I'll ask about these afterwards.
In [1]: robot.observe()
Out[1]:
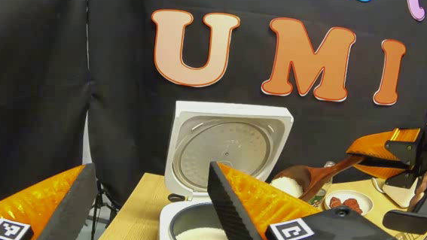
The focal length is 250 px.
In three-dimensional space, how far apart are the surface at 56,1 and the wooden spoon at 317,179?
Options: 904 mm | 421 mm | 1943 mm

904 mm

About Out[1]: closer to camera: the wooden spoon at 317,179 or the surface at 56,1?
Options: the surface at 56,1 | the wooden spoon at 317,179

the wooden spoon at 317,179

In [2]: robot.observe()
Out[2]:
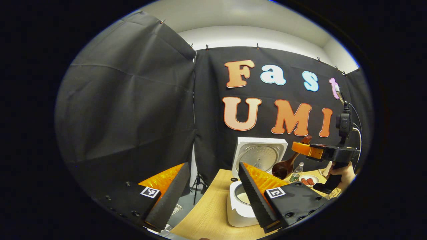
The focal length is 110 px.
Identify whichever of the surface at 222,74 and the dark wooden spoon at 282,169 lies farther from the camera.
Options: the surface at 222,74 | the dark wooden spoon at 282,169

the surface at 222,74

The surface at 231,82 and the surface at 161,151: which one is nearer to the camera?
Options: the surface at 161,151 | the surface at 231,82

the surface at 161,151

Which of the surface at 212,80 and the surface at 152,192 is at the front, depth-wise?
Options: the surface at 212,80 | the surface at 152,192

the surface at 152,192

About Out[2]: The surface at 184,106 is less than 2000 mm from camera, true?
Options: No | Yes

Yes

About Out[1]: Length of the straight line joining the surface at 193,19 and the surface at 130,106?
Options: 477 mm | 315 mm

477 mm

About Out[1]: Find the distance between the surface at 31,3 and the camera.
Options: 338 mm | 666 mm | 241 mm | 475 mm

475 mm

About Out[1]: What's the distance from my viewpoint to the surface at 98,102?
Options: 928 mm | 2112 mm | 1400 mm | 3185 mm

928 mm

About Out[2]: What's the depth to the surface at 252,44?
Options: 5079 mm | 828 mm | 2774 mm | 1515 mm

828 mm

